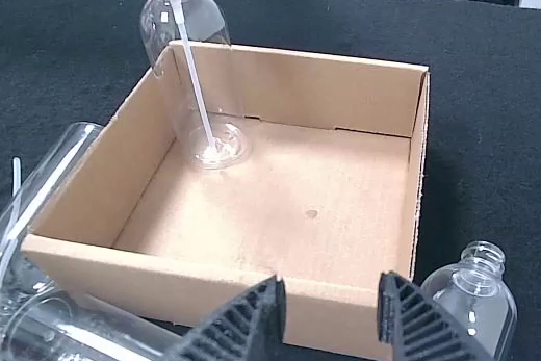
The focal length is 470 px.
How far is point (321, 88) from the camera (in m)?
0.276
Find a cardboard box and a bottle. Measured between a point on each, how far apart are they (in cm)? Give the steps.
Cardboard box: at (160, 237), depth ≈ 25.5 cm
Bottle: at (192, 11), depth ≈ 22.3 cm
Offset in the image plane ≈ 11.2 cm
Depth offset = 25.5 − 22.3 = 3.2 cm
Total distance = √(offset in the image plane² + depth offset²) = √(11.2² + 3.2²) = 11.6 cm
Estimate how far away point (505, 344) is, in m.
0.187
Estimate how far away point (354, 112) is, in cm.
28.5
